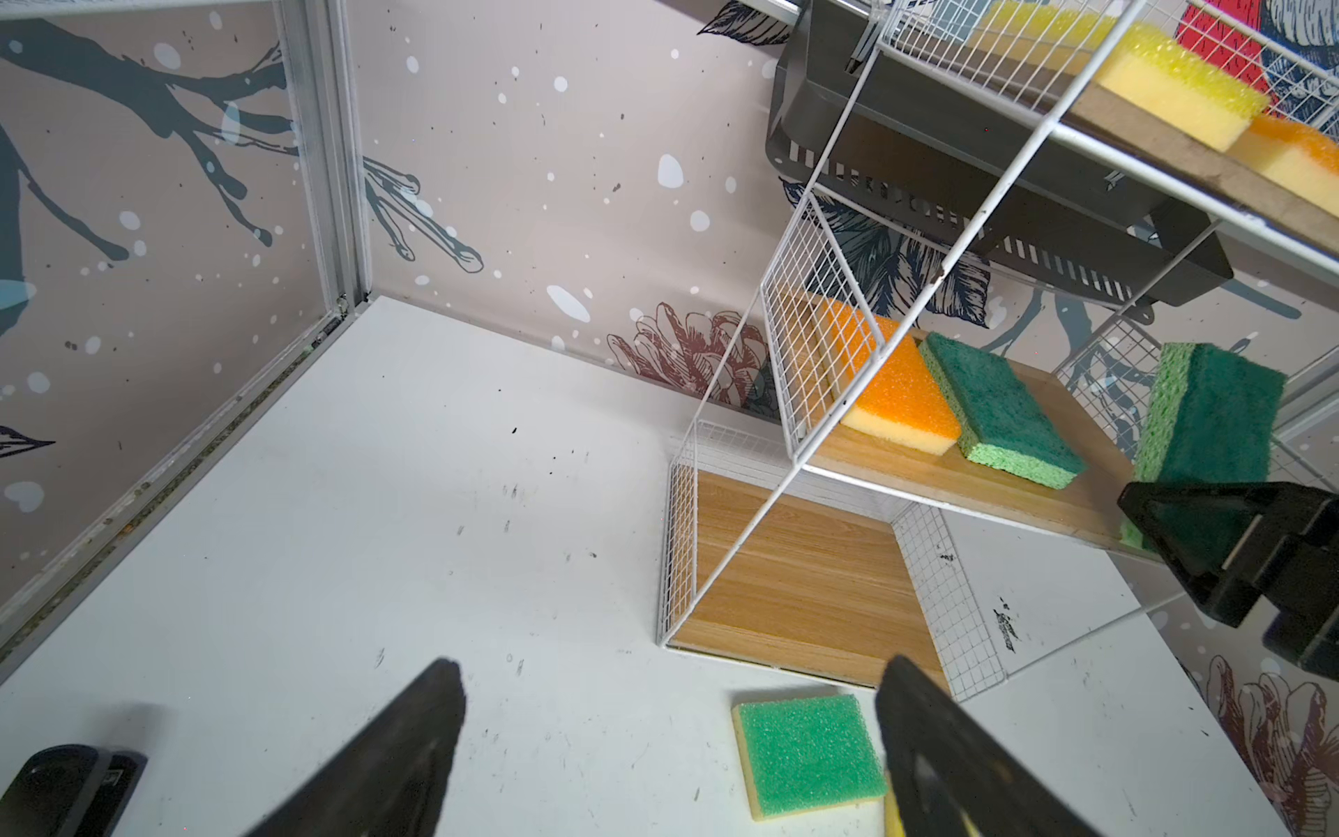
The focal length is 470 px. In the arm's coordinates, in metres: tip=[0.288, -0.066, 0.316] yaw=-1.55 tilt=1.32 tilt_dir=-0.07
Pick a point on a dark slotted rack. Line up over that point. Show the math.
Dark slotted rack: at (942, 145)
Going straight down, the gripper lands: below the picture
Error right in the picture ≈ 0.191 m
Error up in the picture ≈ 0.332 m
Picture right, in the arm's axes = (cos(yaw), sin(yaw)) = (cos(-1.55), sin(-1.55)) = (0.021, -1.000)
Picture up, in the arm's axes = (-sin(yaw), cos(yaw)) = (1.000, 0.021)
Move = error right * picture right + error up * picture up = 0.191 * (0.021, -1.000) + 0.332 * (1.000, 0.021) = (0.336, -0.184) m
Target = tip + move = (0.288, -0.066) + (0.336, -0.184) = (0.624, -0.250) m
Distance to move = sqrt(0.336^2 + (-0.184)^2) = 0.383 m
Lined up before moving (within 0.02 m)? 0.383 >= 0.02, so no
